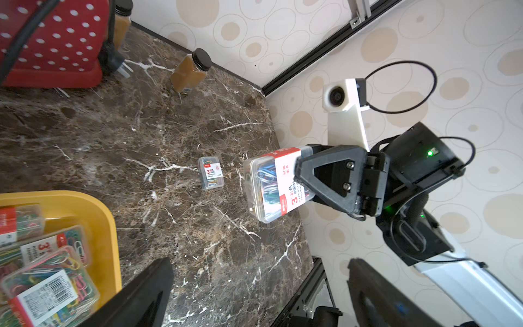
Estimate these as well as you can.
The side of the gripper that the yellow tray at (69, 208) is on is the left.
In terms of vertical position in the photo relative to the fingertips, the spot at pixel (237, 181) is further up.
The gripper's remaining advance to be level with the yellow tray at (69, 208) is 4.6 in.
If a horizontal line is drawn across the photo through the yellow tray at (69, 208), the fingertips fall below it.
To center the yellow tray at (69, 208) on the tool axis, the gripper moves 9.2 in to the left and 2.4 in down.
